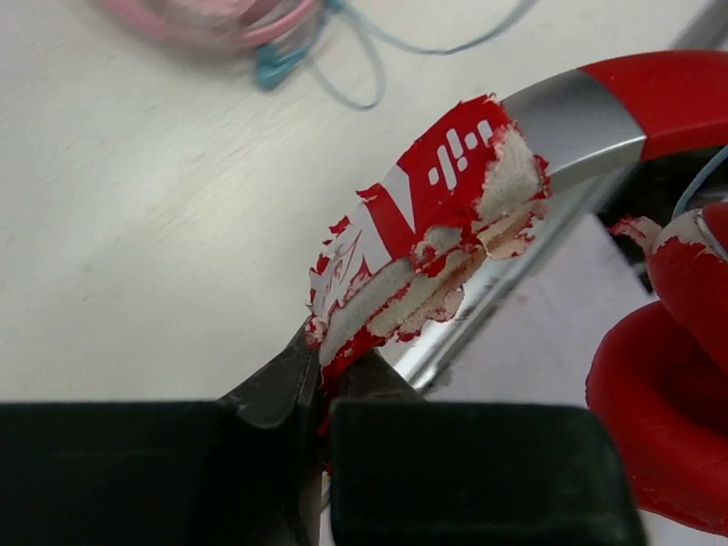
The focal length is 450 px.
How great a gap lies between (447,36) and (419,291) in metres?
0.358

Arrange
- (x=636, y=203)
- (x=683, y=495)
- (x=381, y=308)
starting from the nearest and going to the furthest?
(x=381, y=308)
(x=683, y=495)
(x=636, y=203)

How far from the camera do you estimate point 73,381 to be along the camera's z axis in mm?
281

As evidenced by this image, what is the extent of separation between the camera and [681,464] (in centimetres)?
13.2

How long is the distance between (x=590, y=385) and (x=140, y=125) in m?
0.299

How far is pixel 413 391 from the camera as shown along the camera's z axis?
8.7cm

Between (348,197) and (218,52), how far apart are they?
136 millimetres

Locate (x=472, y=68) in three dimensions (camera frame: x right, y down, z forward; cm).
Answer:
(9.9, -17.7, 37.6)

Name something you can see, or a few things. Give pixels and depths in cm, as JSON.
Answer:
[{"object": "red earcup", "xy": [666, 398], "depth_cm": 14.2}]

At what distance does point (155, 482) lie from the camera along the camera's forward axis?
1.25 inches

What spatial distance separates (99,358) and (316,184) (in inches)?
7.42

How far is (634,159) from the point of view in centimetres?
6.6

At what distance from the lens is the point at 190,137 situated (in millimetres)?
305

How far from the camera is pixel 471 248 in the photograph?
7.5 cm

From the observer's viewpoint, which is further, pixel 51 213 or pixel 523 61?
pixel 523 61

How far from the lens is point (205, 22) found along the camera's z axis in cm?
27.2

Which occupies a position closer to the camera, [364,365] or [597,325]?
[364,365]

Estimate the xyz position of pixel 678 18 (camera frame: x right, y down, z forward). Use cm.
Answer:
(33.3, -26.6, 45.5)
